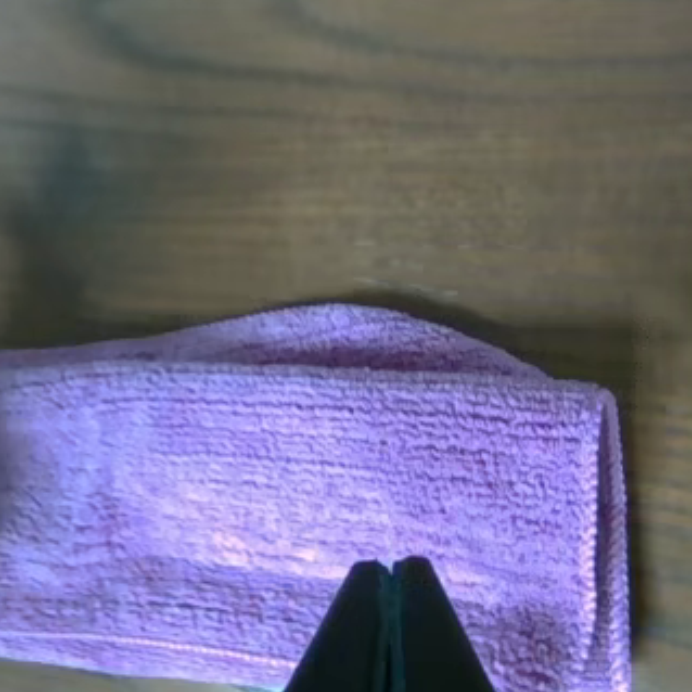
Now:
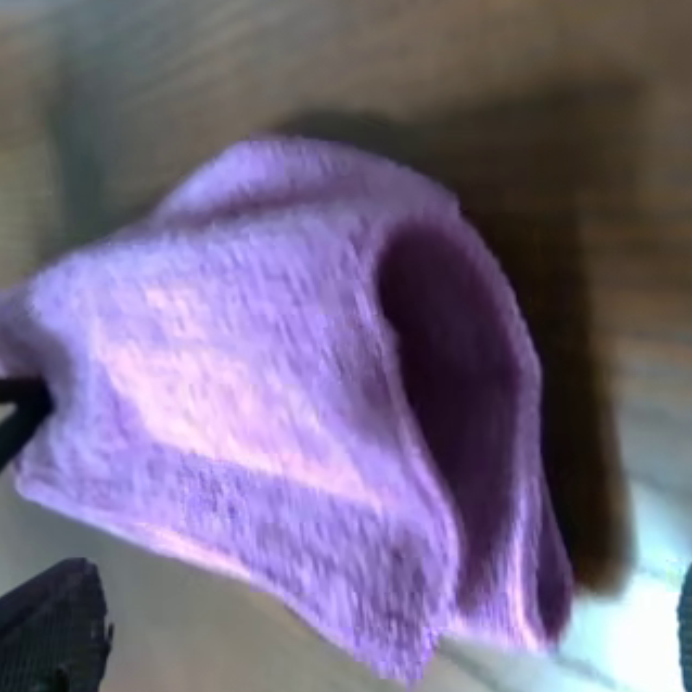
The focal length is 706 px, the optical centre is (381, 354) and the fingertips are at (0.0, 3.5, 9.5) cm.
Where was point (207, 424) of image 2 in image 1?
[283, 536]
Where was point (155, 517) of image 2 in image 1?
[156, 630]
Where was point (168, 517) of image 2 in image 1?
[181, 628]
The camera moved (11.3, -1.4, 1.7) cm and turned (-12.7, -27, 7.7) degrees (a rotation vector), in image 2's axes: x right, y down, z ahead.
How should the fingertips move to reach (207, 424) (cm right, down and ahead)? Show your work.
Same point in image 1: (283, 536)
Lens distortion: small
Corrected for the turn = (283, 536) rotated by (12.7, 27, -7.7) degrees = (639, 367)
Disparity in x = 639 − 207 = 432 px
Pixels from centre = 639 − 381 = 258 px
Depth = (focal length × move right − pixels from centre × move ahead) ÷ disparity = (706 × 11.3 − 258 × 1.7) ÷ 432 = (7977.8 − 438.6) ÷ 432 = 7539.2 ÷ 432 = 17.5 cm
Right of the camera = (x − centre x) × depth ÷ focal length = (207 − 381) × 17.5 ÷ 706 = -4.3 cm
Down from the camera = (y − centre y) × depth ÷ focal length = (424 − 354) × 17.5 ÷ 706 = 1.7 cm
From the fingertips = (right, down, depth) − fingertips = (-4.3, 1.7, 17.5) − (0.0, 3.5, 9.5) = (-4.3, -1.8, 8.0) cm
Would the fingertips close on that exact spot? no
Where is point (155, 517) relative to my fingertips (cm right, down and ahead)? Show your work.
Same point in image 1: (156, 630)
Lens distortion: small
Corrected for the turn = (156, 630) rotated by (12.7, 27, -7.7) degrees = (526, 458)
Disparity in x = 526 − 155 = 371 px
Pixels from centre = 526 − 381 = 145 px
Depth = (focal length × move right − pixels from centre × move ahead) ÷ disparity = (706 × 11.3 − 145 × 1.7) ÷ 371 = (7977.8 − 246.5) ÷ 371 = 7731.3 ÷ 371 = 20.8 cm
Right of the camera = (x − centre x) × depth ÷ focal length = (155 − 381) × 20.8 ÷ 706 = -6.7 cm
Down from the camera = (y − centre y) × depth ÷ focal length = (517 − 354) × 20.8 ÷ 706 = 4.8 cm
From the fingertips = (right, down, depth) − fingertips = (-6.7, 4.8, 20.8) − (0.0, 3.5, 9.5) = (-6.7, 1.3, 11.3) cm
Would the fingertips close on that exact spot? no
